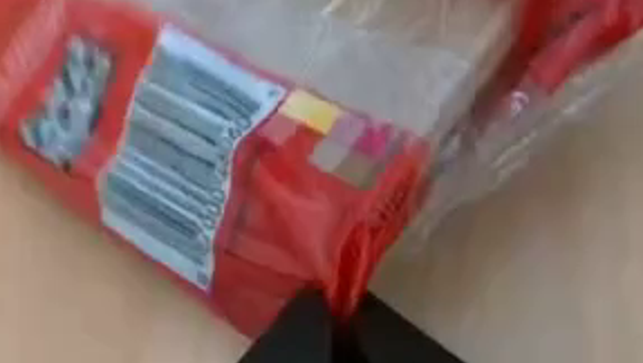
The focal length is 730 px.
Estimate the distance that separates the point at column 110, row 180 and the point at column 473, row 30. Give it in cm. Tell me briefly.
Looks like 6.5 centimetres.
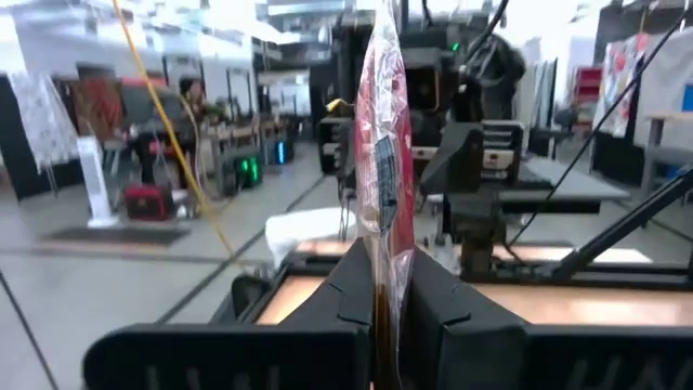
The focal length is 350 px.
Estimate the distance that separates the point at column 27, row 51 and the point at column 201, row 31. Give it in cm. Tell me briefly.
Looks like 205.3 centimetres.
